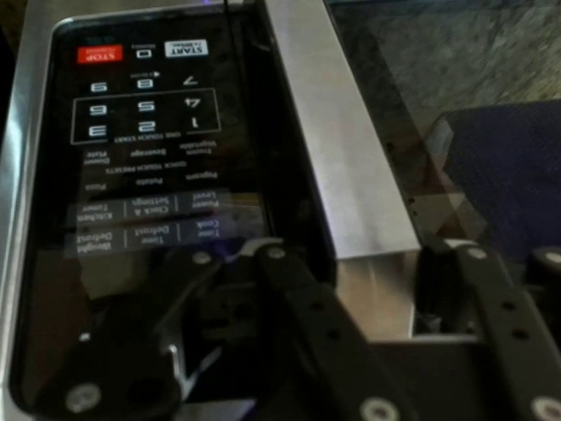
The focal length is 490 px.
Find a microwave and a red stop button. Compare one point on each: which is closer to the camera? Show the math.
Microwave: pixel (345, 107), depth ≈ 15.6 cm
Red stop button: pixel (103, 54), depth ≈ 22.0 cm
Compare the depths: 15.6 < 22.0
Closer: microwave
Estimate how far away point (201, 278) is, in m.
0.113
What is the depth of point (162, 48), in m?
0.224
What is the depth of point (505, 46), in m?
0.244
